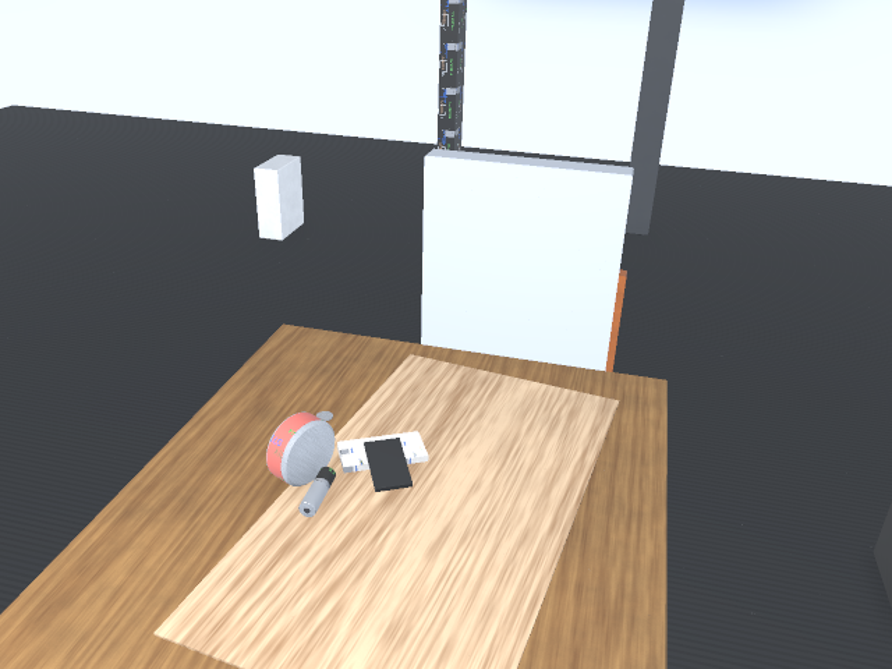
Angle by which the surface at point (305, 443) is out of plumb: 0 deg
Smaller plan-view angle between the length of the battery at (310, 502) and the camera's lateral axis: 78 deg
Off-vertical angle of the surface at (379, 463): 79 deg
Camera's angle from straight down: 62 deg
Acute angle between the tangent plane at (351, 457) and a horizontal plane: 1 deg
